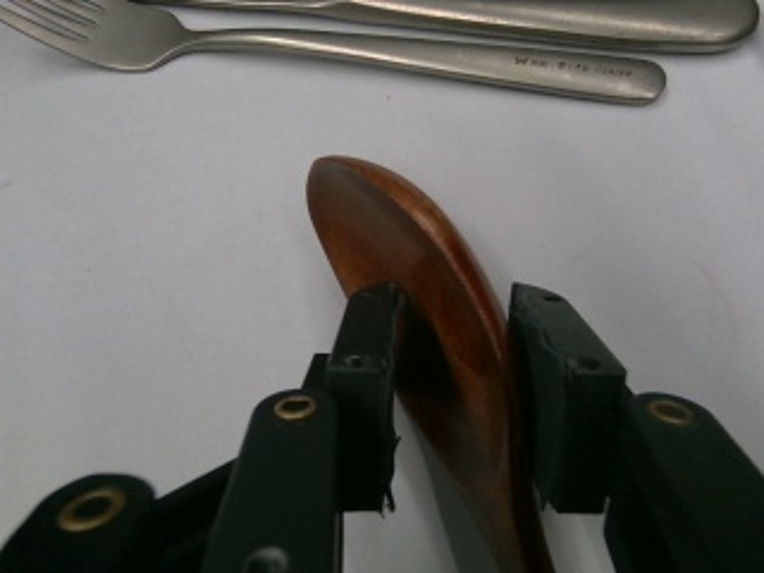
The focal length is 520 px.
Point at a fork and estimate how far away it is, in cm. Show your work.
Position in the image: (120, 34)
Endpoints: (13, 28), (661, 71)
Size in pixels = √((661 - 13)² + (71 - 28)²) = 649 px
True size ≈ 17.3 cm
Distance from the camera = focal length × true size / size in pixels = 520 × 17.3 / 649 = 13.9 cm
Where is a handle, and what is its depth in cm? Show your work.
Position in the image: (586, 77)
Endpoints: (225, 31), (663, 86)
Size in pixels = √((663 - 225)² + (86 - 31)²) = 441 px
True size ≈ 11.7 cm
Distance from the camera = focal length × true size / size in pixels = 520 × 11.7 / 441 = 13.8 cm
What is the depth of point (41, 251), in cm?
12.7
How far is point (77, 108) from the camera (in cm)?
14.2
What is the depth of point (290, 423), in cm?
6.3
